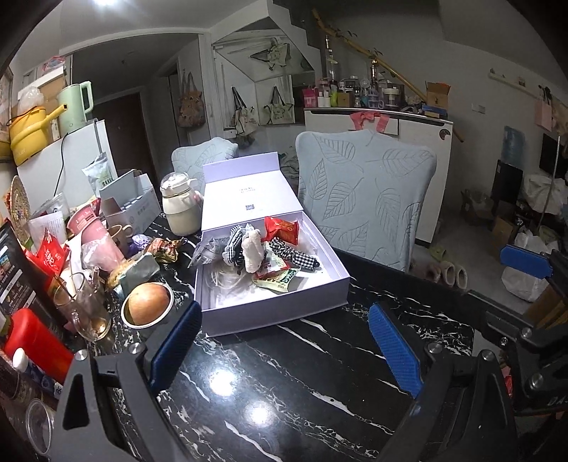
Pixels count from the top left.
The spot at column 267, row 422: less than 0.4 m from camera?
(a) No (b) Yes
b

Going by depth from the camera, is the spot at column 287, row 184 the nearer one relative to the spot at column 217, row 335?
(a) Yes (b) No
b

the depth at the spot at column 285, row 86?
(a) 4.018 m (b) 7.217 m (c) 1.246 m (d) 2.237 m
d

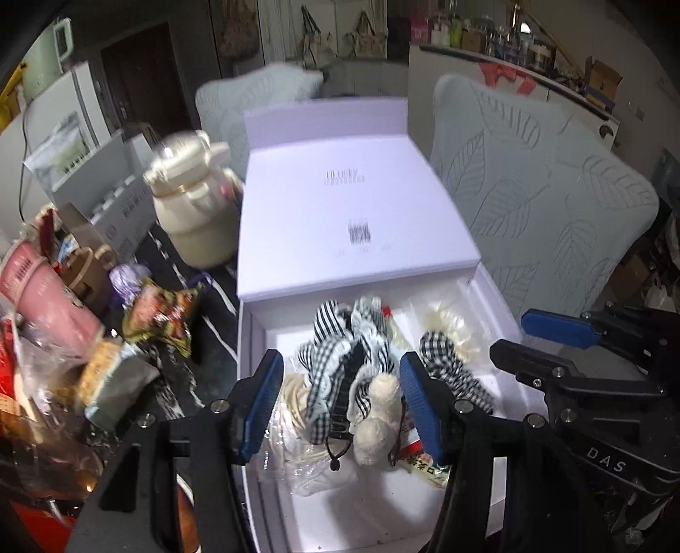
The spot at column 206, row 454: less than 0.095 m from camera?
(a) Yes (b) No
a

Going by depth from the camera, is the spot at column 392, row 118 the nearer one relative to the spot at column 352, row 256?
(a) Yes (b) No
b

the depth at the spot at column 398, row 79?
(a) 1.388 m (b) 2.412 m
a

